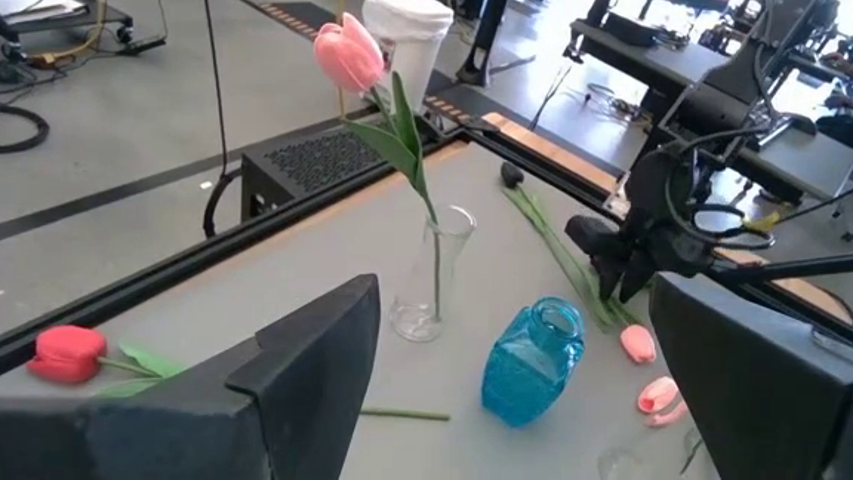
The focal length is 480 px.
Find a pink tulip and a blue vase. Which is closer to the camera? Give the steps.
Pink tulip: at (348, 52), depth ≈ 28.0 cm
Blue vase: at (539, 347), depth ≈ 39.1 cm
Compare the depths: 28.0 < 39.1
Closer to the camera: pink tulip
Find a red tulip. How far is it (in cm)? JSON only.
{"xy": [71, 345], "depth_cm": 36.1}
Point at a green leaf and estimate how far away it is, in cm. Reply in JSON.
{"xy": [150, 362], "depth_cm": 38.2}
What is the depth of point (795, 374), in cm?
6.4
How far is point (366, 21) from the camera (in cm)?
252.9
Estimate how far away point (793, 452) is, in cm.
6.5
